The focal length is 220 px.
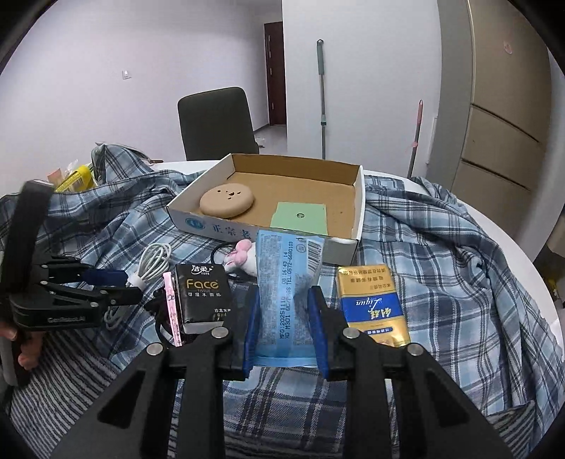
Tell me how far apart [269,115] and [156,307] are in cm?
435.7

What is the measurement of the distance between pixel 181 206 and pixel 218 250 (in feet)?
0.320

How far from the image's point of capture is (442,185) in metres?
0.868

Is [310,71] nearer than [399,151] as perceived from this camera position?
Yes

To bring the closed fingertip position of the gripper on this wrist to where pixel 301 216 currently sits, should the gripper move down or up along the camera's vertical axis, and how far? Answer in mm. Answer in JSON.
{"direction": "up", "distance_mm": 61}

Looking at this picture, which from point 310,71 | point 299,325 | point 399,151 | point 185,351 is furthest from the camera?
point 399,151

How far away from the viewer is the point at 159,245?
239 mm

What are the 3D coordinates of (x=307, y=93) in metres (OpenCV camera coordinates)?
(0.163, -0.882, 1.126)

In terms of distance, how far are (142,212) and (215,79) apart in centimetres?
275.0

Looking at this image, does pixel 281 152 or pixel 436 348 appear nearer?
pixel 436 348

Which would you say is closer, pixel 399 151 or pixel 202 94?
pixel 202 94

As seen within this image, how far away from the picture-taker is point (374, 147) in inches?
47.14

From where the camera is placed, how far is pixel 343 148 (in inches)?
50.44

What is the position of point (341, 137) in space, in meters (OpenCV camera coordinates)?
(0.382, -0.621, 1.241)

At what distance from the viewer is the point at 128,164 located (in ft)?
1.048

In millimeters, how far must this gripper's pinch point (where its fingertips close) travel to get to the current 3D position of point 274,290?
20

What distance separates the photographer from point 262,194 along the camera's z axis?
342mm

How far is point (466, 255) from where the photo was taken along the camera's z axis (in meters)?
0.194

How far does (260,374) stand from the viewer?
0.462 ft

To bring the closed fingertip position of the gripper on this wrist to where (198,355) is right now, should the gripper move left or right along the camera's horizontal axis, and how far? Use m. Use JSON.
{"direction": "left", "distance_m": 0.030}

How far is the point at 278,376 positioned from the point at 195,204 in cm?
26.8

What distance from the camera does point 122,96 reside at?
112.6 cm

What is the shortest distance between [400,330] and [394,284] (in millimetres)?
57

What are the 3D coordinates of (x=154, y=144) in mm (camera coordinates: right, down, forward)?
(-1194, -858, 1669)

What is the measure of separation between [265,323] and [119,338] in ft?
0.571

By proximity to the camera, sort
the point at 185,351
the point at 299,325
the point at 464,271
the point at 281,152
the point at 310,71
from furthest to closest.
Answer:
1. the point at 281,152
2. the point at 310,71
3. the point at 464,271
4. the point at 299,325
5. the point at 185,351

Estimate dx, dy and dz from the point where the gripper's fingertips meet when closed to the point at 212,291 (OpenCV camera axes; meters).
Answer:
(-0.061, 0.011, 0.047)
